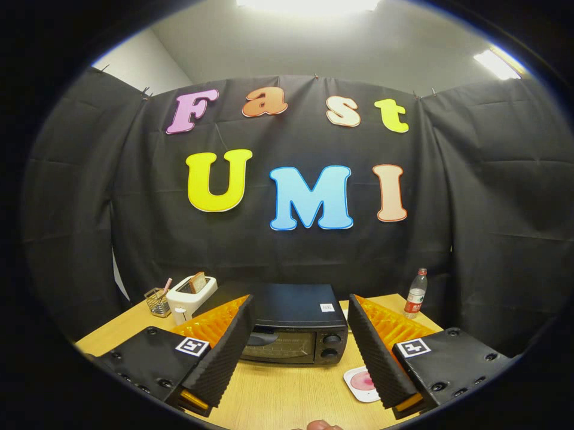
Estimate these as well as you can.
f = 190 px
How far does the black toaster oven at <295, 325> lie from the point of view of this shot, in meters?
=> 0.310
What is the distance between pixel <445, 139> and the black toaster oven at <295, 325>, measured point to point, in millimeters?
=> 1088
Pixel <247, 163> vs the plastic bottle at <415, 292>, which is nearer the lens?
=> plastic bottle at <415, 292>
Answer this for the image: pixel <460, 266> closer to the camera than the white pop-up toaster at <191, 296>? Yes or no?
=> No
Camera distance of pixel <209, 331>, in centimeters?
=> 8.0
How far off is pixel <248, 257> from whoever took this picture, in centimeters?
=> 76.6
